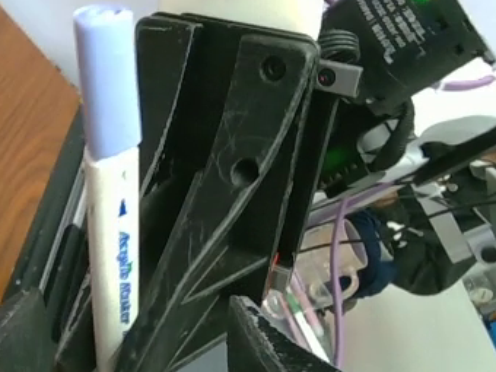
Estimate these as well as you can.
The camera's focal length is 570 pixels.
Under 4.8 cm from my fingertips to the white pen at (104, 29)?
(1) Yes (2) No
(2) No
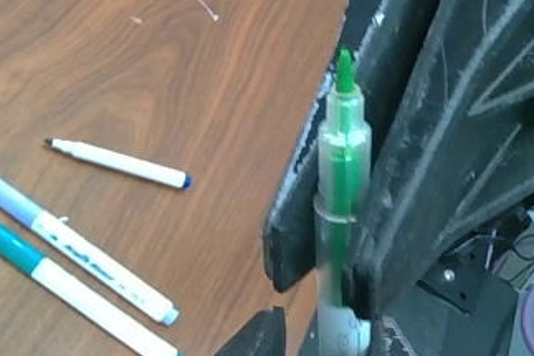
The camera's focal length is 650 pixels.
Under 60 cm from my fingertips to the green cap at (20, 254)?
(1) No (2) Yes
(2) Yes
